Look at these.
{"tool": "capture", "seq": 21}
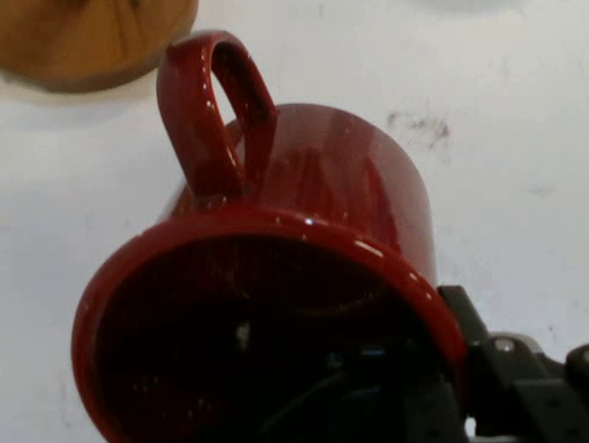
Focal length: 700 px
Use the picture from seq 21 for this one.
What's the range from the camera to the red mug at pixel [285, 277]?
21.3 cm
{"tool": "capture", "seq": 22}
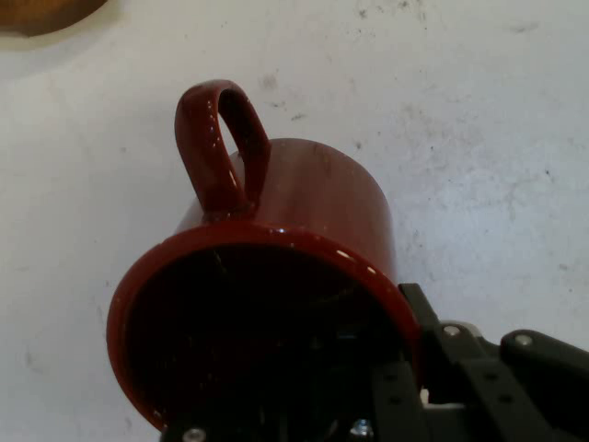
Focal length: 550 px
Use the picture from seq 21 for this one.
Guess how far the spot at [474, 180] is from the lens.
37.0 cm
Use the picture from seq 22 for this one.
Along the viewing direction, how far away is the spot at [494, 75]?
28.0 cm
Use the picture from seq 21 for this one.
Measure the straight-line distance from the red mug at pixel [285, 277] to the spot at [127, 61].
22.7 cm
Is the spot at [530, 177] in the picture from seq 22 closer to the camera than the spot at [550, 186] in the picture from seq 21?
yep
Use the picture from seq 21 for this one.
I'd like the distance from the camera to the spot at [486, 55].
40.3 cm
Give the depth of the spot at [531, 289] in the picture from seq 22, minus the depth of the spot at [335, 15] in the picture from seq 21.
-16.1 cm
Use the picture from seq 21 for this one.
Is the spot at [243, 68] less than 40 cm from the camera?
yep
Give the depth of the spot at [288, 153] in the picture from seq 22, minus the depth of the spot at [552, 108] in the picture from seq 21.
-20.1 cm
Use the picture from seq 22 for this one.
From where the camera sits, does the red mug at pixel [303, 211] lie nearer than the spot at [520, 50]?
yep
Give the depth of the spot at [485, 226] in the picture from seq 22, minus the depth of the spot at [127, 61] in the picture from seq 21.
-12.6 cm
